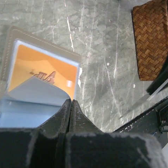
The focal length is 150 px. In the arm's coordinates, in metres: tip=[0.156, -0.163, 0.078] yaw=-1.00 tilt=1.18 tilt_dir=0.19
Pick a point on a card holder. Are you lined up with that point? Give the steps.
Card holder: pixel (35, 94)
Spot straight below the gripper: (41, 103)
Error right in the image ≈ -0.007 m
Error up in the image ≈ 0.010 m
Image right, in the arm's axes = (cos(yaw), sin(yaw)) = (cos(-1.00), sin(-1.00)) = (0.540, -0.841)
Image up, in the arm's axes = (-sin(yaw), cos(yaw)) = (0.841, 0.540)
Move = error right × image right + error up × image up = -0.007 × (0.540, -0.841) + 0.010 × (0.841, 0.540) = (0.005, 0.011) m
Target = tip + move = (0.156, -0.163) + (0.005, 0.011) = (0.161, -0.152) m
Length of the move = √(0.005² + 0.011²) = 0.012 m
Lined up (within 0.02 m)? 0.012 < 0.02, so yes
